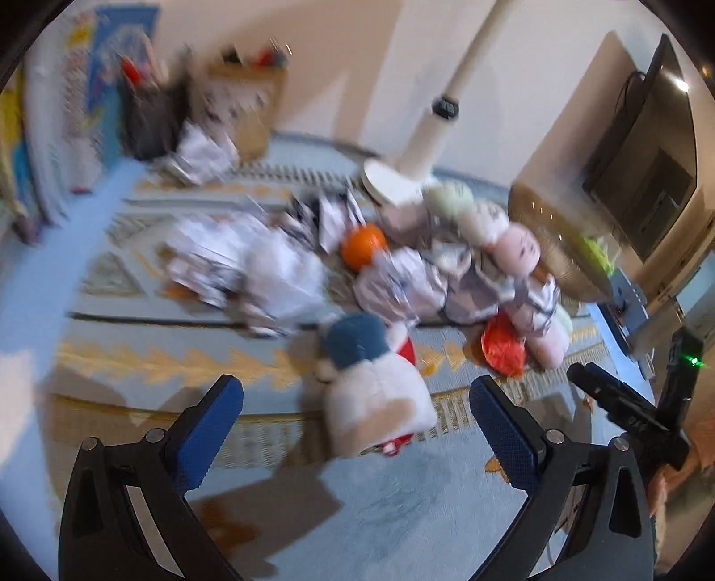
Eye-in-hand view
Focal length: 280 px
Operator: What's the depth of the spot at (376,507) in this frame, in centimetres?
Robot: Roughly 11.4 cm.
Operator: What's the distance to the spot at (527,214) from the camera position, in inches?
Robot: It's 13.2 in away.
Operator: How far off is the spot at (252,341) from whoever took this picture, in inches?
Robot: The depth is 5.9 in.
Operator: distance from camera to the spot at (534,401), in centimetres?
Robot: It's 19.3 cm away.
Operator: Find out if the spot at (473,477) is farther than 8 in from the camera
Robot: No.
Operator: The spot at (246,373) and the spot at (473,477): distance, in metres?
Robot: Around 0.154 m.
